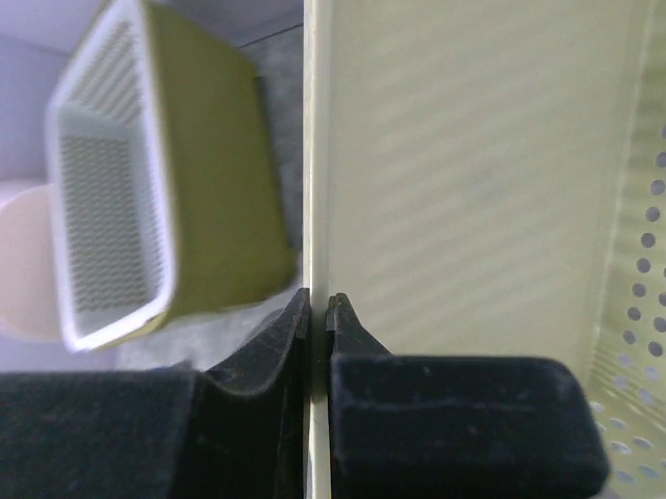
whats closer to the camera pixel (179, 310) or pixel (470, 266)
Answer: Pixel (470, 266).
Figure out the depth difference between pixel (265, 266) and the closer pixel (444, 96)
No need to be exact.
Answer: 24 cm.
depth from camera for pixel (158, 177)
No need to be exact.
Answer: 36 cm.
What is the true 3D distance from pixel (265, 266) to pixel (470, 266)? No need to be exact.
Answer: 26 cm.
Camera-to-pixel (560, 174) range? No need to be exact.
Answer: 24 cm.
